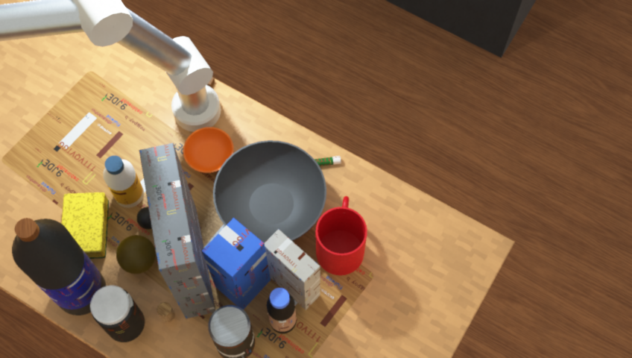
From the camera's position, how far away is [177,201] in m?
1.278

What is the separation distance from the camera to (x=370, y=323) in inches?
58.45

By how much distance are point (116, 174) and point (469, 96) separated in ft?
4.687

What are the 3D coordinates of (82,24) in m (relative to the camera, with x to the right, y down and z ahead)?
(-0.328, -0.217, 1.227)

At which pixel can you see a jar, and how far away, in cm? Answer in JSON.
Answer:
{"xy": [117, 313], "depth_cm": 136.1}

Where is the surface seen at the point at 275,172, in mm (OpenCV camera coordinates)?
(-74, -12, 1586)

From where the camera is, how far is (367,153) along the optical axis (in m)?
2.556

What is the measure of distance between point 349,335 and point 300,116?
1219 mm

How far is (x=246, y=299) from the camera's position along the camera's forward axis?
146.6 centimetres

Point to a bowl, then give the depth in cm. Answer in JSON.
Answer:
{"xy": [207, 149], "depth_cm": 161.1}

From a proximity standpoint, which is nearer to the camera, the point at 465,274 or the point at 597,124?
the point at 465,274

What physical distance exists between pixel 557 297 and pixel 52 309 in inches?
55.98

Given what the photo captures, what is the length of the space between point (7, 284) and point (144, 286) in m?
0.238

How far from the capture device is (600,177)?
2522mm

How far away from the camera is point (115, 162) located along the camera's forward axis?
4.790 ft

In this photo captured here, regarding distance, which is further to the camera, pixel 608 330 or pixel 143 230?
pixel 608 330

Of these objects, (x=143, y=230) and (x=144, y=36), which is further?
(x=143, y=230)

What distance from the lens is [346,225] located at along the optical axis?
1.520 meters

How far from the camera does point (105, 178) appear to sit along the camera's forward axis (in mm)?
1486
